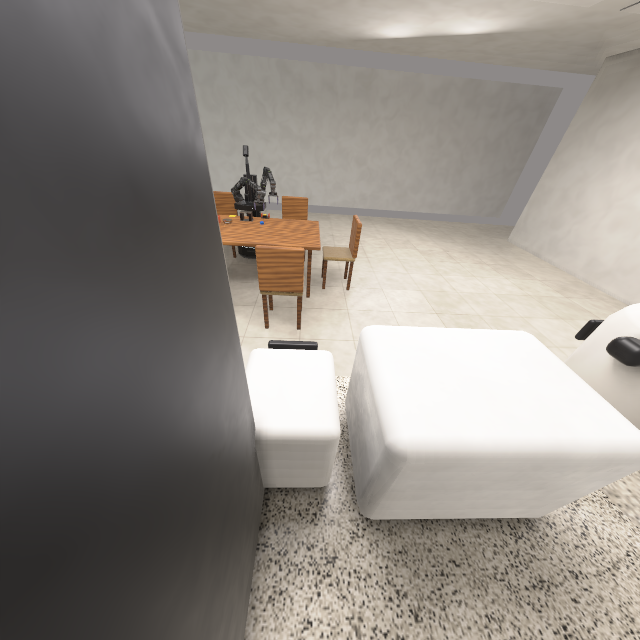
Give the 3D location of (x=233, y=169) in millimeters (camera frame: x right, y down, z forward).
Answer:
(-2612, -4545, 7228)

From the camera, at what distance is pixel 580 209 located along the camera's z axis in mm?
4474

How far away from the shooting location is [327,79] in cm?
610.6

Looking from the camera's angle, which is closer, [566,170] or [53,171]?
[53,171]

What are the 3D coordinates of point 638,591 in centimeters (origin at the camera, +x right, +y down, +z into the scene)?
(80.4, 68.6, 60.4)

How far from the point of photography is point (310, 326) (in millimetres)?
2801

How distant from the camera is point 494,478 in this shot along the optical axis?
494 millimetres

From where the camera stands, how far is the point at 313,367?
702 millimetres

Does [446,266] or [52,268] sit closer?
[52,268]

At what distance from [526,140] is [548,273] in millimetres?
5228

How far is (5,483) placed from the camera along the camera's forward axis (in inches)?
3.35

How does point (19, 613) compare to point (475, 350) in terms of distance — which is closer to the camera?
point (19, 613)

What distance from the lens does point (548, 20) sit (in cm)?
320.6

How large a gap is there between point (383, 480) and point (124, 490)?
51.1 cm

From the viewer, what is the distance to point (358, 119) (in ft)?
21.642

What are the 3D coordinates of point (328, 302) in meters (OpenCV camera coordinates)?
(0.115, -0.237, 3.239)

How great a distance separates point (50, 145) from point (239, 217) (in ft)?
12.609

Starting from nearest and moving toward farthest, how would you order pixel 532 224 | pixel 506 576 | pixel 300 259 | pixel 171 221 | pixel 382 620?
pixel 171 221
pixel 382 620
pixel 506 576
pixel 300 259
pixel 532 224

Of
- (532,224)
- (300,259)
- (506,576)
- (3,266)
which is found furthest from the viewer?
(532,224)

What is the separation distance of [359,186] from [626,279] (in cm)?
634.5

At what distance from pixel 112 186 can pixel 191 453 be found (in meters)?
0.224

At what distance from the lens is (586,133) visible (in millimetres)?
4424

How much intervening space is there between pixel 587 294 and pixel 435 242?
9.068 feet
